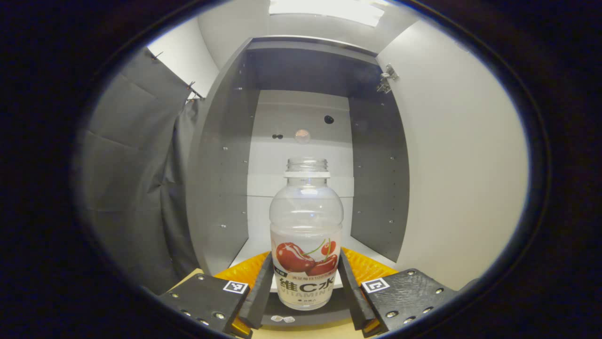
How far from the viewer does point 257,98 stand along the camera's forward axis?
498mm

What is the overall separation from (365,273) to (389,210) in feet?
0.863

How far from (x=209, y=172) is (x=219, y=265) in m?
0.196

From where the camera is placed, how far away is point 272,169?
47.6 centimetres

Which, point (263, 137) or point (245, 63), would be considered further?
point (263, 137)

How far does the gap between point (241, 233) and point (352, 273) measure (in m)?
0.365

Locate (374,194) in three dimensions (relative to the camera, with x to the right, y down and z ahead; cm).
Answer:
(20.1, 7.4, 36.8)

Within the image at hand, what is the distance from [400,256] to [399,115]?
343 mm

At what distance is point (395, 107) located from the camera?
0.266m

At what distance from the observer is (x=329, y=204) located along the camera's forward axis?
0.362 ft

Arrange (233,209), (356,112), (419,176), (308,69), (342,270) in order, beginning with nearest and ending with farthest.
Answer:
(342,270) → (419,176) → (233,209) → (308,69) → (356,112)

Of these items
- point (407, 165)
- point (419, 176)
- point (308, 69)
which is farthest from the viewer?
point (308, 69)

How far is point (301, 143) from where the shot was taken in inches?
19.86

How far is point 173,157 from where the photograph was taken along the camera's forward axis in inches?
27.45

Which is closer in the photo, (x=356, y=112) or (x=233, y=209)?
(x=233, y=209)

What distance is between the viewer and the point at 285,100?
1.726 feet

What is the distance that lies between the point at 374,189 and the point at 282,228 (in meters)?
0.343

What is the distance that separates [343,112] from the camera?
54.9 centimetres

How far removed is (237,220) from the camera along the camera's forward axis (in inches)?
13.37

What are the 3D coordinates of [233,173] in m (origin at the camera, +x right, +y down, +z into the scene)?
(-0.154, 0.006, 0.322)

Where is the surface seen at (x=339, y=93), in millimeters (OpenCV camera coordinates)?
(166, -363, 537)

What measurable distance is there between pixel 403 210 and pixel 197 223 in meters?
0.360

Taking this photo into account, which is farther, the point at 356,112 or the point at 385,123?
the point at 356,112
